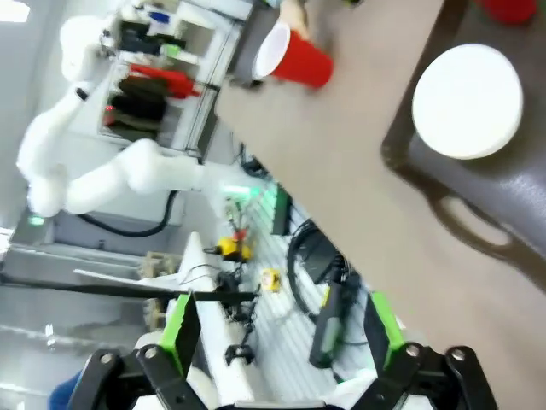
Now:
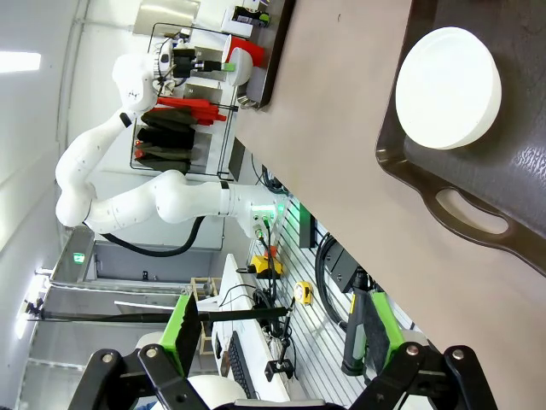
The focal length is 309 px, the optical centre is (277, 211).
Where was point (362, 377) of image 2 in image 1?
[329, 370]
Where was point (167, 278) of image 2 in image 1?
[123, 249]
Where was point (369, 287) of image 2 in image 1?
[344, 281]
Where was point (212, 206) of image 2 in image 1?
[186, 181]
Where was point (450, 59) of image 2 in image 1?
[478, 75]
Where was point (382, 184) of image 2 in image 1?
[381, 182]
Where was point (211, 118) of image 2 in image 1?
[185, 92]
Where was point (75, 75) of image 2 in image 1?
[57, 32]
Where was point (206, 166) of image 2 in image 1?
[172, 140]
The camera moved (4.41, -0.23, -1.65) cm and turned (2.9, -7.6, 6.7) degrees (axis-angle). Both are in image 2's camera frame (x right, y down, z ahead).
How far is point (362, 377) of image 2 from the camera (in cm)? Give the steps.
In image 1: (329, 370)
Lens distortion: too large to triangulate
Estimated depth ≈ 55.0 cm
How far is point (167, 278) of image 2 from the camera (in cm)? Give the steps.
In image 1: (123, 249)
Lens distortion: too large to triangulate
Estimated depth ≈ 473.8 cm
